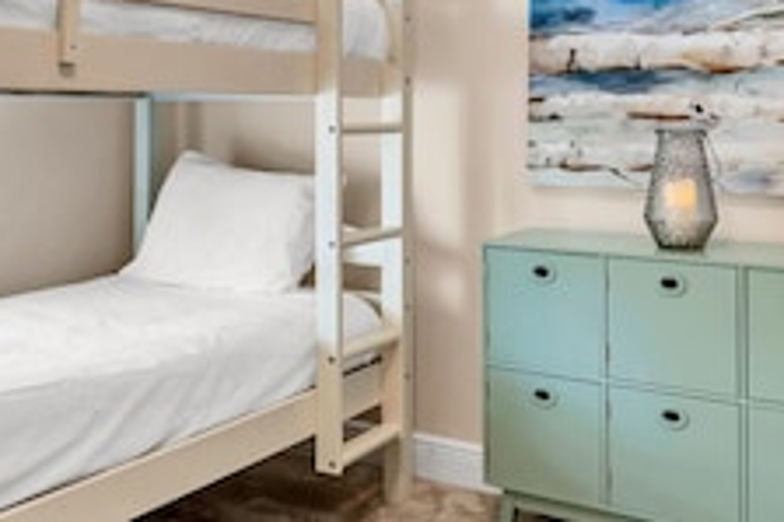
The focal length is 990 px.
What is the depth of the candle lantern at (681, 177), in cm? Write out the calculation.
Endpoints: (683, 122), (682, 252)
Actual span ≈ 30.3 cm
Span in pixels = √((683 − 682)² + (252 − 122)²) = 130 px
Depth = focal length × actual span / span in pixels = 990 × 30.3 / 130 = 230.7 cm
